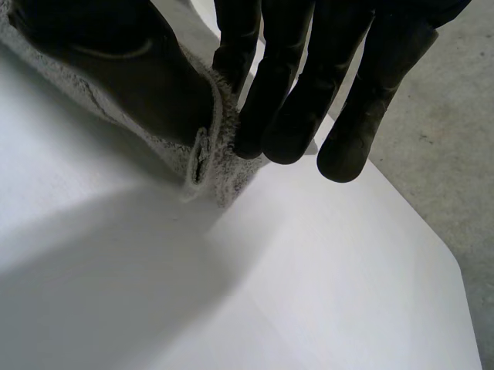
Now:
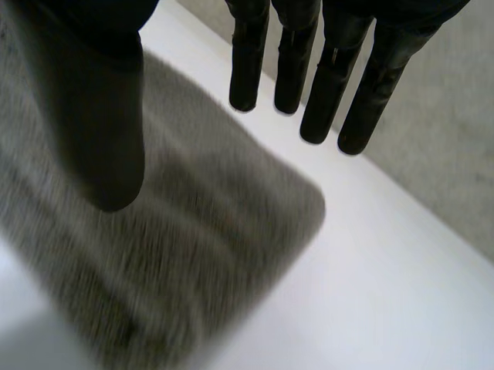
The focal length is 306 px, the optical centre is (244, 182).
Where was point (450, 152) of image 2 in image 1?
[400, 109]
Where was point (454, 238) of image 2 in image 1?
[391, 191]
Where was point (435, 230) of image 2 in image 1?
[373, 181]
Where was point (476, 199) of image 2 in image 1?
[417, 157]
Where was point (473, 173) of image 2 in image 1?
[417, 131]
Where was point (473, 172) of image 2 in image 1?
[417, 131]
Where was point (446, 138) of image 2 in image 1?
[398, 95]
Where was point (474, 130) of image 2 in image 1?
[424, 90]
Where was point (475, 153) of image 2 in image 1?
[421, 113]
